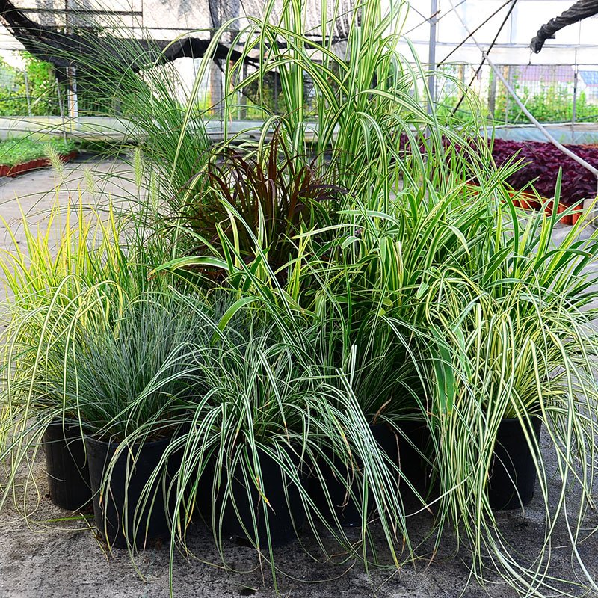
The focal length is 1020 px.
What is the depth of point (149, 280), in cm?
207.7
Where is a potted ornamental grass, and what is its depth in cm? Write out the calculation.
Position in the image: (126, 409)
Endpoints: (126, 546), (131, 301)
Size in pixels = sqrt((131 - 126)**2 + (546 - 301)**2) = 245 px
Physical size ~ 43.5 cm
Distance from the camera = focal length * physical size / size in pixels = 1020 * 43.5 / 245 = 181.1 cm
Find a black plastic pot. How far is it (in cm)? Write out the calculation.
Position in the image: (130, 492)
Endpoints: (117, 443), (137, 546)
Size in pixels = sqrt((137 - 117)**2 + (546 - 443)**2) = 105 px
Physical size ~ 18.2 cm
Distance from the camera = focal length * physical size / size in pixels = 1020 * 18.2 / 105 = 176.8 cm
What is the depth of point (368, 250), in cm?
197.0
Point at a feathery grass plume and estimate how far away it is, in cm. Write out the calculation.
Position in the image: (138, 168)
Endpoints: (137, 146), (138, 192)
Size in pixels = sqrt((138 - 137)**2 + (192 - 146)**2) = 46 px
Physical size ~ 9.0 cm
Distance from the camera = focal length * physical size / size in pixels = 1020 * 9.0 / 46 = 199.6 cm
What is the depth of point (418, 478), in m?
2.00
